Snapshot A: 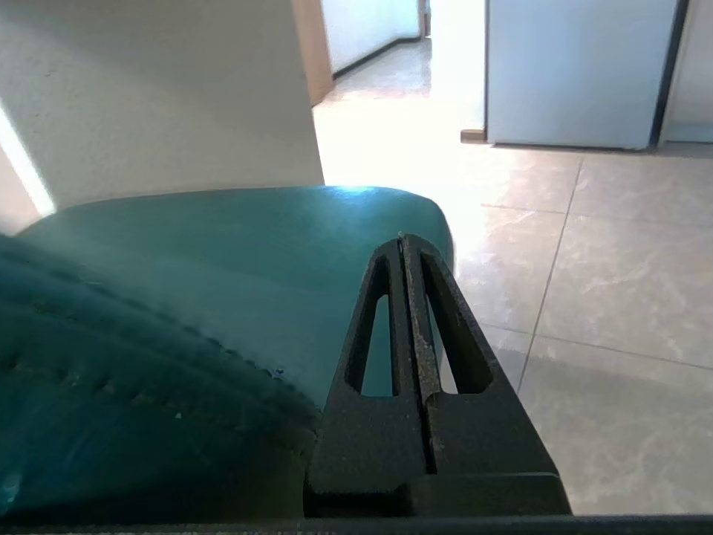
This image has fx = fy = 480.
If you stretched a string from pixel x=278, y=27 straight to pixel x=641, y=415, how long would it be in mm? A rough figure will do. Roughly 987 millimetres.
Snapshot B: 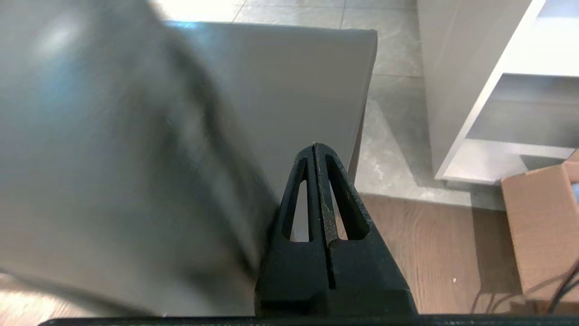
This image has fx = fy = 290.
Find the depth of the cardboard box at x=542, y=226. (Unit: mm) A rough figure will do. Roughly 621 millimetres.
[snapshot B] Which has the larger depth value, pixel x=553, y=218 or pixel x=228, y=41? Pixel x=553, y=218.
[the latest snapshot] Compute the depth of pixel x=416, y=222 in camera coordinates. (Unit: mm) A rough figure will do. Roughly 825 millimetres.
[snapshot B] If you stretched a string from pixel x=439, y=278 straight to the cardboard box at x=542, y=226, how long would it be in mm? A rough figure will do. Roughly 253 millimetres.
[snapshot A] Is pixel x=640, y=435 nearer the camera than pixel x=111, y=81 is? No.
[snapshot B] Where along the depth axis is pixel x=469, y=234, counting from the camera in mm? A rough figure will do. Roughly 791 millimetres.
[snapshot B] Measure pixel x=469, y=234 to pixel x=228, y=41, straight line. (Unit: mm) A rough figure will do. Roughly 784 millimetres.
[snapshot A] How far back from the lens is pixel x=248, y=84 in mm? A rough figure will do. Roughly 843 millimetres.
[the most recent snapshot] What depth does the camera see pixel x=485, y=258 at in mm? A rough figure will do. Roughly 754 millimetres.
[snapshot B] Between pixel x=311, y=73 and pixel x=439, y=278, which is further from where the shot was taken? Pixel x=439, y=278.
